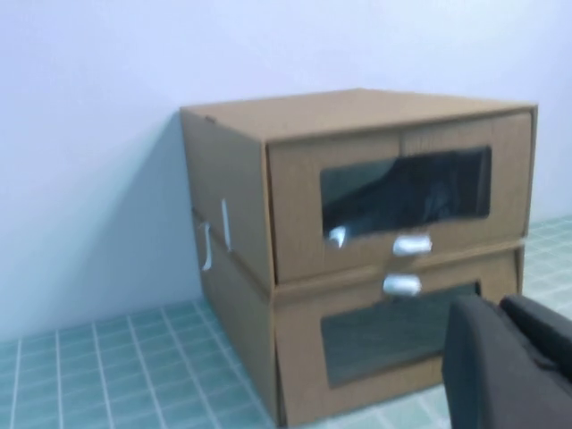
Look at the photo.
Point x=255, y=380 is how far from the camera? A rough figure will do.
~0.51 m
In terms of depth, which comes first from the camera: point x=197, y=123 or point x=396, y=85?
point x=197, y=123
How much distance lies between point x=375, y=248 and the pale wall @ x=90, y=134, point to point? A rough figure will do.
~0.34 m
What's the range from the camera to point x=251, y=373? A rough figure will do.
~0.51 m
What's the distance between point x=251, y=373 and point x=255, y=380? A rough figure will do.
~0.01 m
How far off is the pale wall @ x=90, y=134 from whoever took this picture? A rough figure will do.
~0.60 m
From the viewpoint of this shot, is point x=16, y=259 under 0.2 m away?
no
